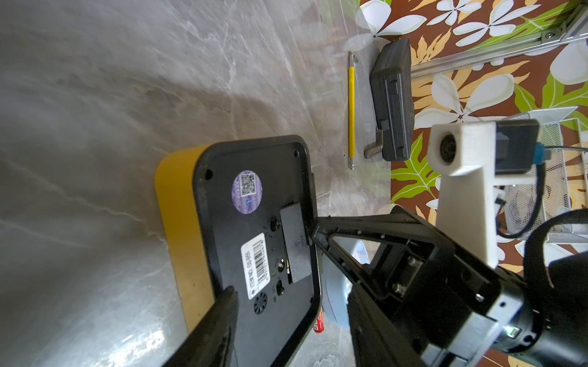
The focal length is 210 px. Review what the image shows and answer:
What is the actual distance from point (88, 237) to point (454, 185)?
21.2 cm

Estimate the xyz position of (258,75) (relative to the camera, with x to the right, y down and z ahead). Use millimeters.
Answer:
(-29, -85, 175)

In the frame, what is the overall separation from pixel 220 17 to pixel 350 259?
0.625 ft

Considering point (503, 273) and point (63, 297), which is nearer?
point (63, 297)

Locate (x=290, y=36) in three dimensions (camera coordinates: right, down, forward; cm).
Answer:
(-0.2, -14.0, 21.2)

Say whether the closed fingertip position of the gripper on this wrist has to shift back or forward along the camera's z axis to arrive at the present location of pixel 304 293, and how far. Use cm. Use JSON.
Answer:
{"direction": "forward", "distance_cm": 6.9}

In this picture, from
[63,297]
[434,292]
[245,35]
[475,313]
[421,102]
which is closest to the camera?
[63,297]

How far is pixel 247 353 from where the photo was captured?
117 millimetres

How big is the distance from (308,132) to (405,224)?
140 millimetres

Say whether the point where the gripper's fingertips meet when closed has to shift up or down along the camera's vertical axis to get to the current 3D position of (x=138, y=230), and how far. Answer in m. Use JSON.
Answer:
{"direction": "up", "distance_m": 0.027}

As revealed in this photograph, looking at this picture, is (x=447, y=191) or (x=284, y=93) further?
(x=284, y=93)

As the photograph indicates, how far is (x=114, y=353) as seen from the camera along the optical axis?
0.098m

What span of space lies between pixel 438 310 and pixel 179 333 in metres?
0.160

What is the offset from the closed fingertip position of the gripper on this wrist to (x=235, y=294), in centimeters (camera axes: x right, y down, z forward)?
(-2.6, -0.3, -0.2)

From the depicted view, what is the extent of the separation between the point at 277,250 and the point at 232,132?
0.086 meters

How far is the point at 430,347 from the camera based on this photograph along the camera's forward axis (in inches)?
4.65

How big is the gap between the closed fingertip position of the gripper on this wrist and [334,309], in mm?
183

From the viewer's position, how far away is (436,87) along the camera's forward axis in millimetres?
666

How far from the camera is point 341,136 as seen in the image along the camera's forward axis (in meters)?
0.327

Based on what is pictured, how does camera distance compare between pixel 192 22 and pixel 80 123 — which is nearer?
pixel 80 123

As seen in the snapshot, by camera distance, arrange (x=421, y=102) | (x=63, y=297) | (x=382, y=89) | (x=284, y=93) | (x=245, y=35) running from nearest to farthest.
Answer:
(x=63, y=297)
(x=245, y=35)
(x=284, y=93)
(x=382, y=89)
(x=421, y=102)

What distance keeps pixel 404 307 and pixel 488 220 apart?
0.243ft

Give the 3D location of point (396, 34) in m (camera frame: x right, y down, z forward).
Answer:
(0.266, -0.356, 0.529)

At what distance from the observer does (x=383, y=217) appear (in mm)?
160

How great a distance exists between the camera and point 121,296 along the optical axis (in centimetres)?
10.0

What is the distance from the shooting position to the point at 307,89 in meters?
0.240

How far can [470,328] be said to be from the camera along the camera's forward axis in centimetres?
11.3
